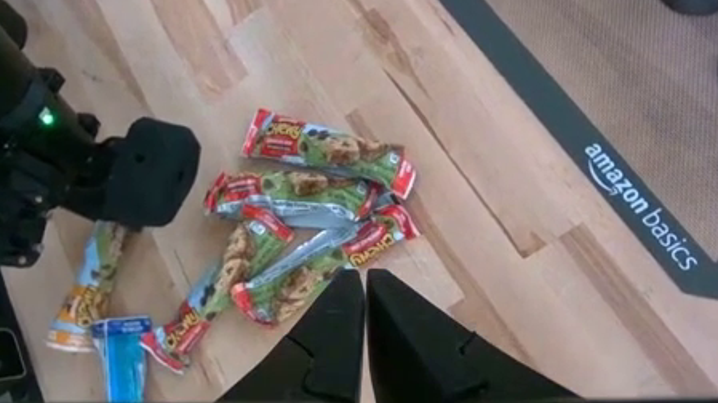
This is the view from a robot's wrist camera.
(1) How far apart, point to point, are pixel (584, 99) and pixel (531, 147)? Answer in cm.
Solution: ~4.7 cm
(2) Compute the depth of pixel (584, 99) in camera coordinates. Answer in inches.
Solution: ~13.9 in
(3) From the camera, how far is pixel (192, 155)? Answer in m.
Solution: ~0.324 m
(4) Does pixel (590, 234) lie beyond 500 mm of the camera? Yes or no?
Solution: no
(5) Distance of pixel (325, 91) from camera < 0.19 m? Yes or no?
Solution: no
